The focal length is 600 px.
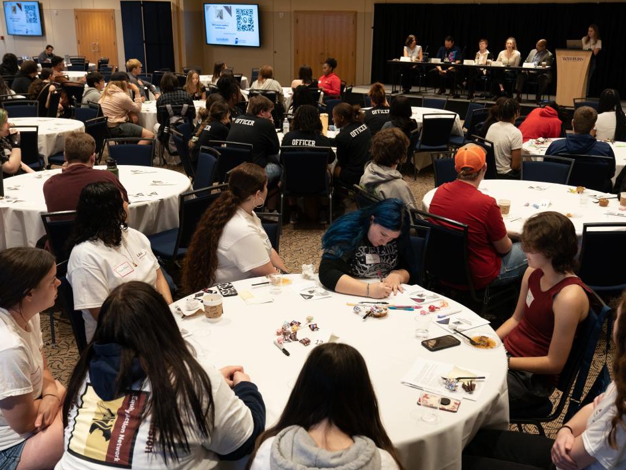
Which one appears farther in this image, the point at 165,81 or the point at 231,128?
the point at 165,81

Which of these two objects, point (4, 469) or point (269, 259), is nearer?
point (4, 469)

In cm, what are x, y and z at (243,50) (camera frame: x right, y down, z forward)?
(-221, -585, 1943)

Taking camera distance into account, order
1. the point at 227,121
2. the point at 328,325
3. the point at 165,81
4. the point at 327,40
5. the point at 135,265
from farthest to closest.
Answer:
the point at 327,40
the point at 165,81
the point at 227,121
the point at 135,265
the point at 328,325

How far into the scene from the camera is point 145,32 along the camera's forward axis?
19142 mm

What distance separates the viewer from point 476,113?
29.5 feet

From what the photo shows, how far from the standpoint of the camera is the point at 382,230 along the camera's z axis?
10.4 feet

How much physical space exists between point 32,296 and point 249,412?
3.30 ft

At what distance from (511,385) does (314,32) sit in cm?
1663

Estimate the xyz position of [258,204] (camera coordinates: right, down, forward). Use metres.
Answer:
(-0.32, -0.18, 3.55)

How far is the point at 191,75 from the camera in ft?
34.3

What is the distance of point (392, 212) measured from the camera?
315 centimetres

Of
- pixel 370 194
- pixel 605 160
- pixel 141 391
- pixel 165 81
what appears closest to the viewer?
pixel 141 391

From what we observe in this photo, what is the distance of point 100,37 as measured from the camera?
813 inches

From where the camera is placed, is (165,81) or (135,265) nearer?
(135,265)

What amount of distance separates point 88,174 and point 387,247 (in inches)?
90.2

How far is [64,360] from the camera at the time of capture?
419cm

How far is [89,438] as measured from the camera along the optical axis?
179cm

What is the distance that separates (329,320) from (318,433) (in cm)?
126

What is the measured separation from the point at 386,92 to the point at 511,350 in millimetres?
14162

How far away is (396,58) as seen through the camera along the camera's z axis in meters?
15.6

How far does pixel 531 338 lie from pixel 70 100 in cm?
1031

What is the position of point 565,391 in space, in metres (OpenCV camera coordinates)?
(1.18, 0.73, 2.77)
